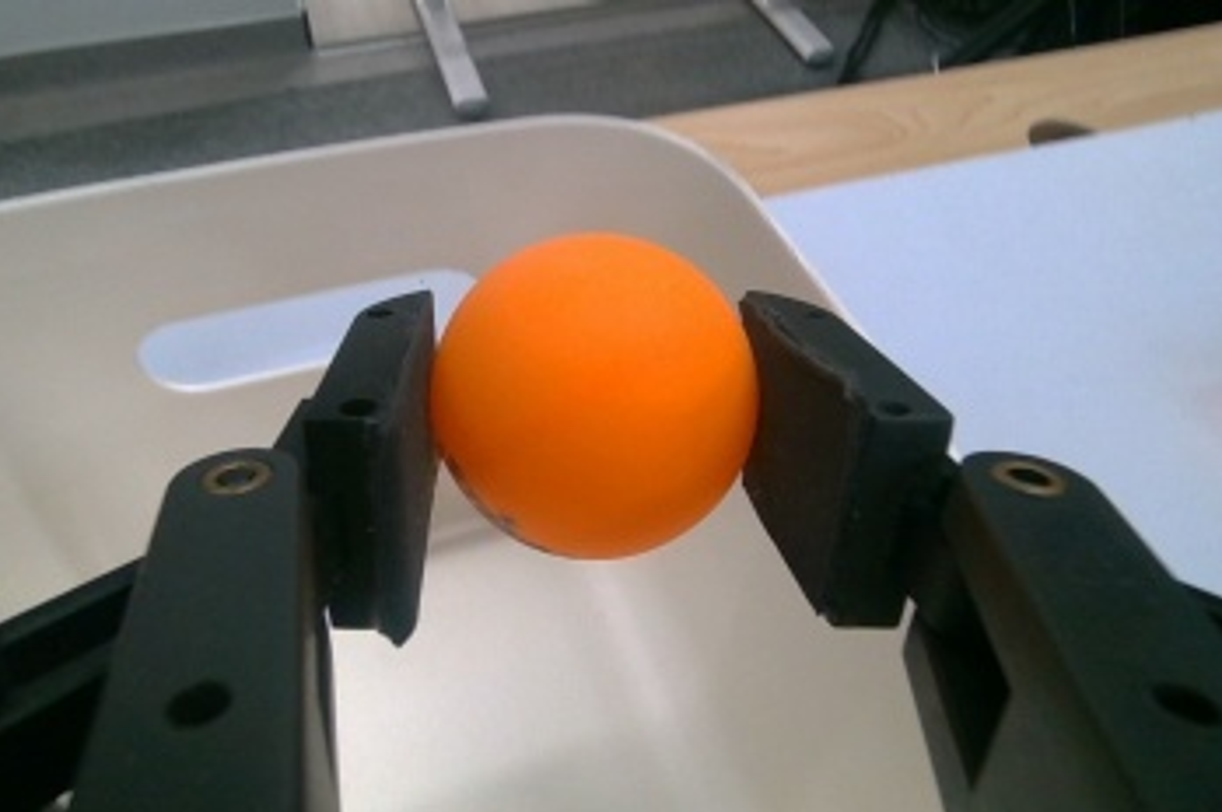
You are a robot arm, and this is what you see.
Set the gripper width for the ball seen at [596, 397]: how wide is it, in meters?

0.045m.

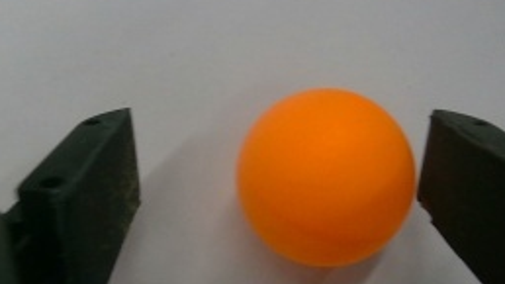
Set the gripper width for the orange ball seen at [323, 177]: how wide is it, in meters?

0.036m.

